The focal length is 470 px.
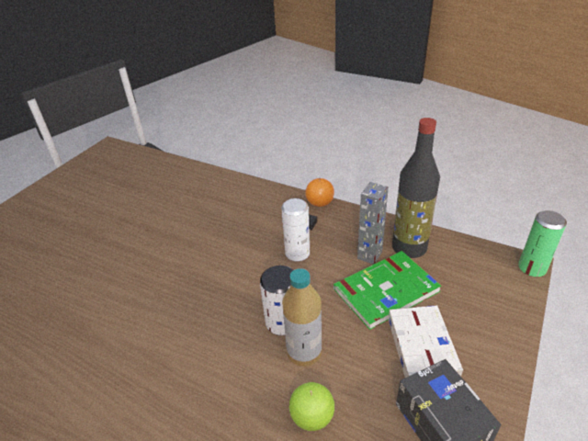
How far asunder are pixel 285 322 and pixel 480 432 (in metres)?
0.317

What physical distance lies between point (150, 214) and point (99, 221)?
121mm

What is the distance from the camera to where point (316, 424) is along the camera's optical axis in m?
0.690

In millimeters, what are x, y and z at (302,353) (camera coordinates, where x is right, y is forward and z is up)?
(15, 786, -221)

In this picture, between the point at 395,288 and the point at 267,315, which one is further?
the point at 395,288

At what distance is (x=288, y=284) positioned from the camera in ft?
2.605

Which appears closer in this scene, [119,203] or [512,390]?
[512,390]

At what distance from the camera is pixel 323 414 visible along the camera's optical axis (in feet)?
2.264

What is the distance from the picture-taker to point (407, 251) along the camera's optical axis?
0.988 meters

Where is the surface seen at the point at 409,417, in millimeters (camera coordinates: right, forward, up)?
(175, 716, -299)

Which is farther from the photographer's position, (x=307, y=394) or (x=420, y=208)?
(x=420, y=208)

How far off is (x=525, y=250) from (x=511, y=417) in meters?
0.340

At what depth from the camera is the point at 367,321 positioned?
858mm

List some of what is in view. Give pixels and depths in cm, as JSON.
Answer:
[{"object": "can", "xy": [542, 243], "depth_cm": 88.3}, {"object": "book", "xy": [386, 288], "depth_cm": 91.5}, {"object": "bottle", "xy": [417, 195], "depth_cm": 89.3}]

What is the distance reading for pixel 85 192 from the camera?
1.244 metres

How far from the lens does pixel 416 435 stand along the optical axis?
0.711 meters

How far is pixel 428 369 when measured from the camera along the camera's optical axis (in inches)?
28.16

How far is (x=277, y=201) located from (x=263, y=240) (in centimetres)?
14.4
